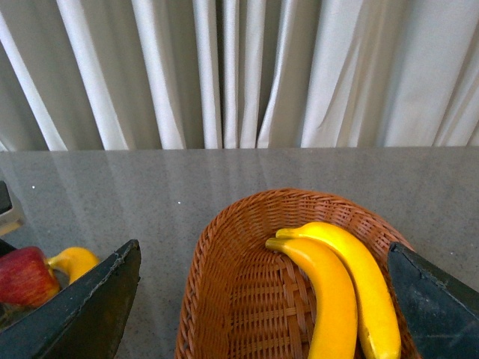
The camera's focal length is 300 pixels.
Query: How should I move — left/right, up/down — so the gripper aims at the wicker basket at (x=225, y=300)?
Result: 0.024 m left, 0.205 m down
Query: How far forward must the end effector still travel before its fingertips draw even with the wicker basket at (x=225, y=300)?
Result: 0.142 m
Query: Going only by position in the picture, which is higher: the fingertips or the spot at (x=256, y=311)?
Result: the fingertips
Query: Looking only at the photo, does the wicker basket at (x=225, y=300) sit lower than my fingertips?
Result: yes
